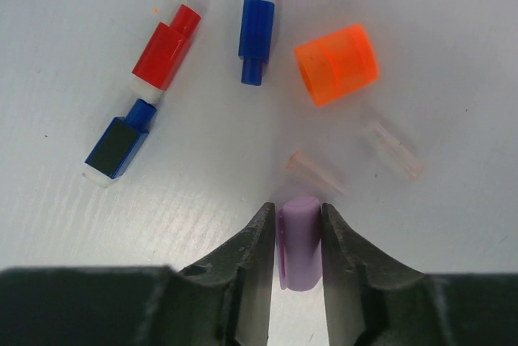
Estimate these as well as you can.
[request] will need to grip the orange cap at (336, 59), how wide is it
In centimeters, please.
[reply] Roughly 3 centimeters
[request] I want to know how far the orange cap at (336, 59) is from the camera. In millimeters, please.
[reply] Roughly 131 millimeters
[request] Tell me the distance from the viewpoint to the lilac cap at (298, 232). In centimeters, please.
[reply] Roughly 13 centimeters
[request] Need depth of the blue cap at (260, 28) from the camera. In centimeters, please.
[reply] Roughly 13 centimeters
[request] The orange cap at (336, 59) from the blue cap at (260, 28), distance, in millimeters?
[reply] Roughly 34 millimeters
